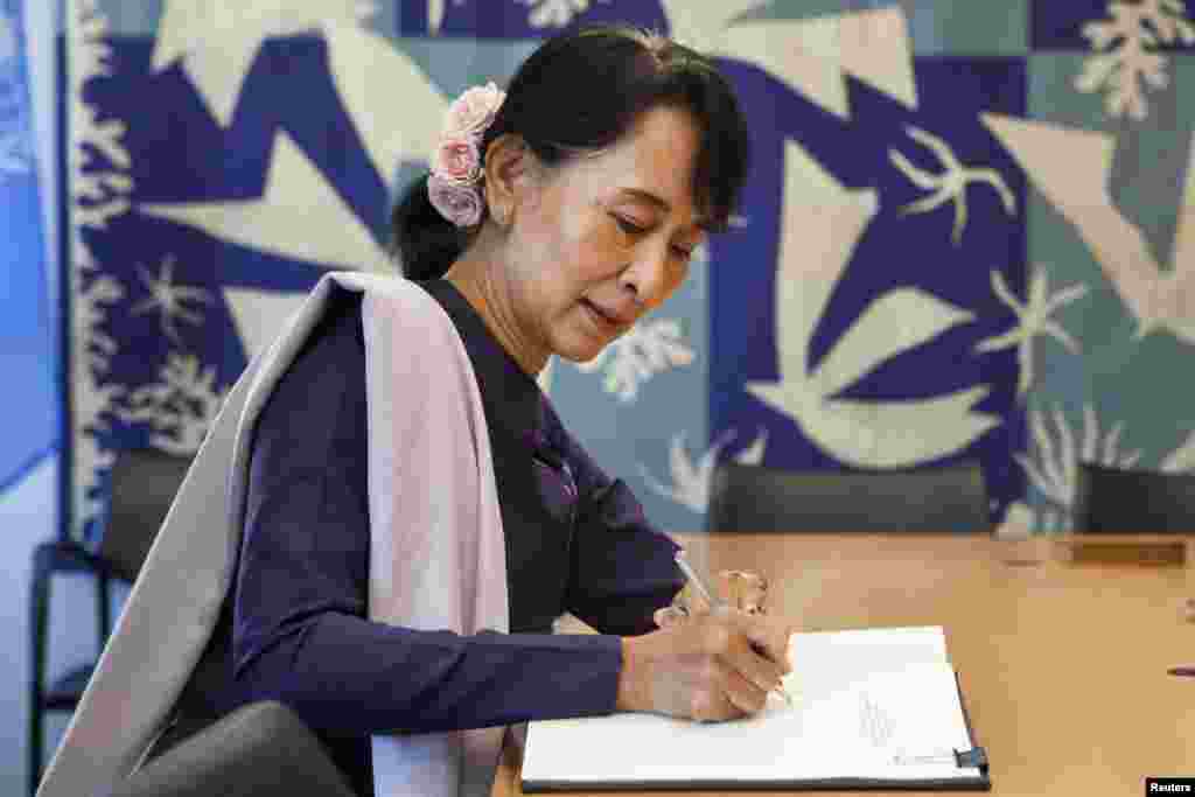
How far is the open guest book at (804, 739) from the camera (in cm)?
219.5
